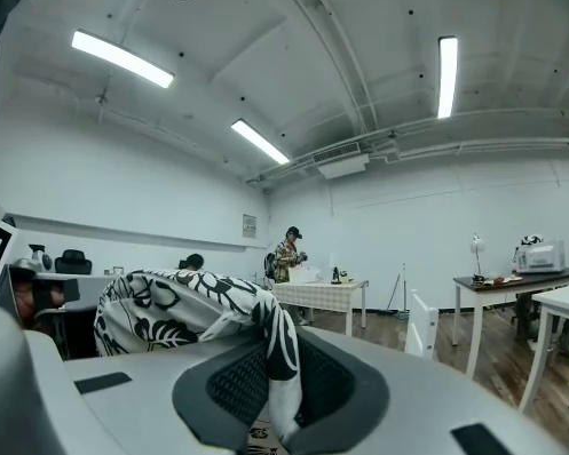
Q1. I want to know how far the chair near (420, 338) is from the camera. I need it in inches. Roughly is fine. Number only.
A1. 14

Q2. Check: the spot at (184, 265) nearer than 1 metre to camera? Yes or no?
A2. No

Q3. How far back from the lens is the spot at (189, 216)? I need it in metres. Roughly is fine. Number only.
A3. 2.84

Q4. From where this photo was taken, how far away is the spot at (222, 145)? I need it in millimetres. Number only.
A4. 3115

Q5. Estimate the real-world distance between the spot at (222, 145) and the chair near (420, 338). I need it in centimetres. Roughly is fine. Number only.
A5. 374

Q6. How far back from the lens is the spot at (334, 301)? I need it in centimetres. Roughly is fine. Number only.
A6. 164

